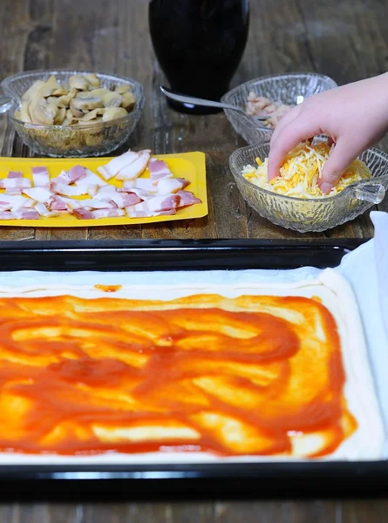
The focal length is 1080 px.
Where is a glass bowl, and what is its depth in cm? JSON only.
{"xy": [275, 93], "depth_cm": 115.0}
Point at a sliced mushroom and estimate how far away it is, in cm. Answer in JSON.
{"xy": [85, 103], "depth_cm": 105.3}
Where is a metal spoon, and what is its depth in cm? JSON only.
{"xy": [209, 104], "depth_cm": 106.5}
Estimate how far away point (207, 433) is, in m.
0.740
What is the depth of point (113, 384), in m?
0.771
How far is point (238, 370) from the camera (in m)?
0.785
